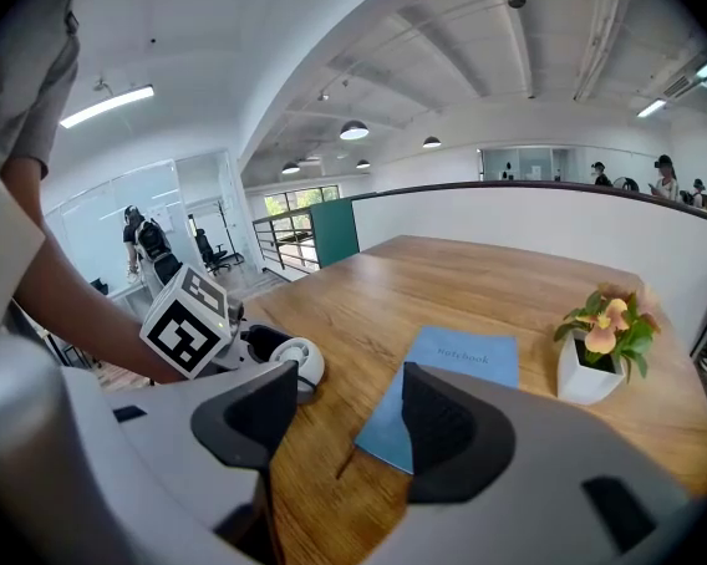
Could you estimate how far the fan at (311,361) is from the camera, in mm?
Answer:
226 millimetres.
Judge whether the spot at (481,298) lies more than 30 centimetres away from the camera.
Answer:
Yes.
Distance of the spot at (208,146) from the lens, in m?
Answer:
2.212 metres.
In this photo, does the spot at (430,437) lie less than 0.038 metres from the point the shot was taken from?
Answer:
No.
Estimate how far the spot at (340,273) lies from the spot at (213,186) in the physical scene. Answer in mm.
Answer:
5365 millimetres.
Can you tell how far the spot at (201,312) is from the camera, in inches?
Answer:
5.2 inches.
